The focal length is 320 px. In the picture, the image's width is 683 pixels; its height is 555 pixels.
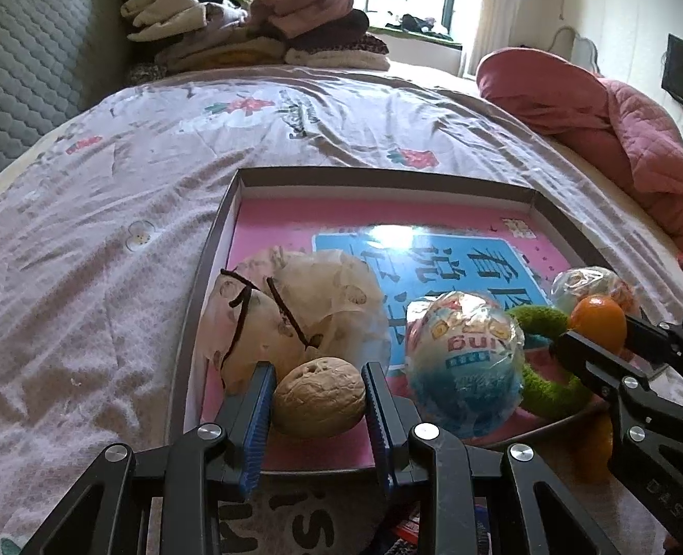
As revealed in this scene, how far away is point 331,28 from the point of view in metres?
0.860

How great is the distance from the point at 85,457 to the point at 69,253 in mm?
166

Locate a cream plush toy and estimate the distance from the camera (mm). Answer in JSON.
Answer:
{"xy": [322, 297], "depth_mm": 131}

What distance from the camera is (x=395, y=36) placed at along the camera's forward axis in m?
2.147

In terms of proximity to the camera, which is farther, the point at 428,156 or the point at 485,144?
the point at 485,144

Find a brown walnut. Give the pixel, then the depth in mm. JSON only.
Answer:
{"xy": [319, 397], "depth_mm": 96}

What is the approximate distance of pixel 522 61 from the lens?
0.608 m

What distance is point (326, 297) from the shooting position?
0.131 m

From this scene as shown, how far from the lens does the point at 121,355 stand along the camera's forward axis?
14.1 centimetres

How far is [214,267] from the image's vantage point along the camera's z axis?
0.572 ft

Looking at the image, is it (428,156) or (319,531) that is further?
(428,156)

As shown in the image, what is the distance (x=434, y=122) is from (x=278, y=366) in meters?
0.491

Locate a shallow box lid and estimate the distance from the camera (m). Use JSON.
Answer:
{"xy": [381, 178], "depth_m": 0.270}

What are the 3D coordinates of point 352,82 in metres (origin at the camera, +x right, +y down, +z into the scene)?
(0.031, -0.453, 0.639)

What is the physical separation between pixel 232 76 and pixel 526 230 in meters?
0.714

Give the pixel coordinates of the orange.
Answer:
[597,322]

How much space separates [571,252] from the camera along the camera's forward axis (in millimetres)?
244

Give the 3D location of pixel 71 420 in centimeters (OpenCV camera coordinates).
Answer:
(-13.9, 7.3, 10.8)

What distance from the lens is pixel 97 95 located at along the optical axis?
65.7 cm

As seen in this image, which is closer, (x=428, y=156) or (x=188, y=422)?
(x=188, y=422)

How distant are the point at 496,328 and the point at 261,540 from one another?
0.412 feet
